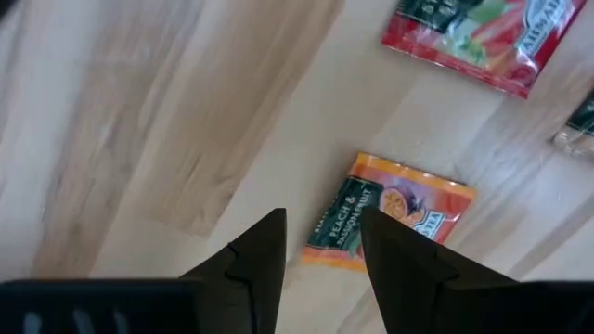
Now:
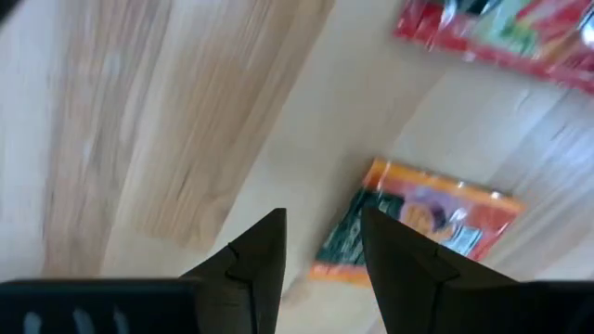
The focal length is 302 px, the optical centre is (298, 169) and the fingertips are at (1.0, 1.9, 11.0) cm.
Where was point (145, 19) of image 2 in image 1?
[176, 18]
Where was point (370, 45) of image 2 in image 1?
[364, 51]
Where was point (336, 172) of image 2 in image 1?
[327, 163]
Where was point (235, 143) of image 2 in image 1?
[244, 132]
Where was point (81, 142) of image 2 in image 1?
[98, 127]
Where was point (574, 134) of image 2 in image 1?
[513, 131]
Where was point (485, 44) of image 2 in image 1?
[450, 55]
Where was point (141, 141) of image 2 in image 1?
[158, 127]
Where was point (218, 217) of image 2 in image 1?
[222, 201]
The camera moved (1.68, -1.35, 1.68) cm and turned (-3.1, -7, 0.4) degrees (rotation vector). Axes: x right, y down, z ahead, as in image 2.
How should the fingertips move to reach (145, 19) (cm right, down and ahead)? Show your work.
Match in image 1: (176, 18)
Lens distortion: small
Corrected for the turn = (176, 18) rotated by (3.1, 7, -0.4) degrees = (213, 4)
Shift in x = 213 - 145 = 68 px
Pixels from centre = 213 - 298 = -85 px
Depth = (focal length × move right - pixels from centre × move ahead) / shift = (302 × 1.68 - (-85) × 1.68) / 68 = (507.36 - (-142.8)) / 68 = 650.16 / 68 = 9.6 cm
Right of the camera = (x - centre x) × depth / focal length = (145 - 298) × 9.6 / 302 = -4.9 cm
Down from the camera = (y - centre y) × depth / focal length = (19 - 169) × 9.6 / 302 = -4.8 cm
From the fingertips = (right, down, depth) - fingertips = (-4.9, -4.8, 9.6) - (1.0, 1.9, 11.0) = (-5.9, -6.7, -1.4) cm
Would closing now pinch that exact spot? no
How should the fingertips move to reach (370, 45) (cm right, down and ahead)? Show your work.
Match in image 1: (364, 51)
Lens distortion: small
Corrected for the turn = (364, 51) rotated by (3.1, 7, -0.4) degrees = (405, 26)
Shift in x = 405 - 370 = 35 px
Pixels from centre = 405 - 298 = 107 px
Depth = (focal length × move right - pixels from centre × move ahead) / shift = (302 × 1.68 - 107 × 1.68) / 35 = (507.36 - 179.76) / 35 = 327.6 / 35 = 9.4 cm
Right of the camera = (x - centre x) × depth / focal length = (370 - 298) × 9.4 / 302 = 2.2 cm
Down from the camera = (y - centre y) × depth / focal length = (45 - 169) × 9.4 / 302 = -3.9 cm
From the fingertips = (right, down, depth) - fingertips = (2.2, -3.9, 9.4) - (1.0, 1.9, 11.0) = (1.2, -5.8, -1.6) cm
Would closing now pinch that exact spot? no
